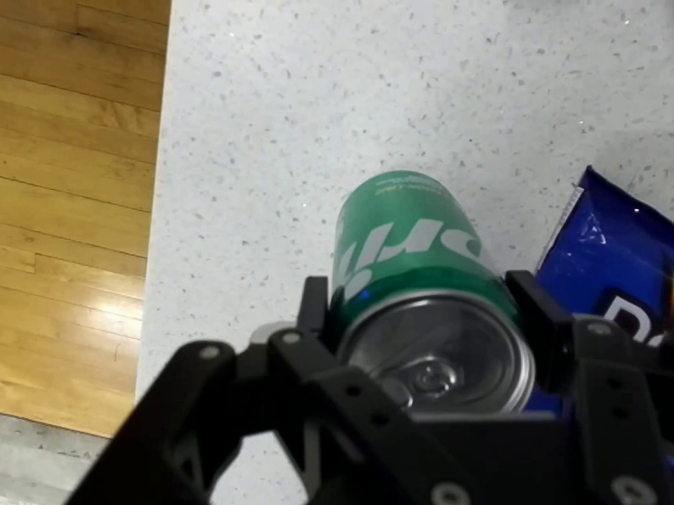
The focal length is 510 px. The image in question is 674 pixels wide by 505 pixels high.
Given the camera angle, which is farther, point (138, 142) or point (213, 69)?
point (138, 142)

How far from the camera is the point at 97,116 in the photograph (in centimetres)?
111.9

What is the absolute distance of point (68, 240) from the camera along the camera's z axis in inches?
48.96

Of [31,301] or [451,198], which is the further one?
[31,301]

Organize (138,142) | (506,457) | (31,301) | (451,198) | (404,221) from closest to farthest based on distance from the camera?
1. (506,457)
2. (404,221)
3. (451,198)
4. (138,142)
5. (31,301)

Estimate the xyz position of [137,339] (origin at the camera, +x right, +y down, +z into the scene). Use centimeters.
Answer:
(-52.6, 23.1, 134.2)

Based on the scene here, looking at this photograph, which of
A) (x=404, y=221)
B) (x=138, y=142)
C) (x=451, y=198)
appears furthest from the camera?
(x=138, y=142)

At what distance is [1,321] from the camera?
1347 millimetres

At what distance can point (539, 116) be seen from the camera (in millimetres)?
219

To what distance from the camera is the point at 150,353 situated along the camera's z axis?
280mm

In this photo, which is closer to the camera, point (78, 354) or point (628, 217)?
point (628, 217)

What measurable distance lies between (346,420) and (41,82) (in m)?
1.26

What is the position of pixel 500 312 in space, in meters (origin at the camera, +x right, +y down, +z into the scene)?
(0.043, 0.016, 0.136)

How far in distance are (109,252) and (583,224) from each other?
1227 mm

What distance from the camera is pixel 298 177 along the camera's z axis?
23.6 cm

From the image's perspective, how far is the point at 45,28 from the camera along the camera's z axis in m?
1.05

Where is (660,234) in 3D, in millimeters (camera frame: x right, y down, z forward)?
(129, -7, 208)

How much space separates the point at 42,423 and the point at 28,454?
0.12 meters

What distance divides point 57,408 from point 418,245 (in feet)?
5.25

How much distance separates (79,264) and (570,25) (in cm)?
129.8

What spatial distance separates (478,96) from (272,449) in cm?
22.2

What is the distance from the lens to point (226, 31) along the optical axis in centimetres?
21.4

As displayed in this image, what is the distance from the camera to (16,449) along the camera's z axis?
4.918 feet
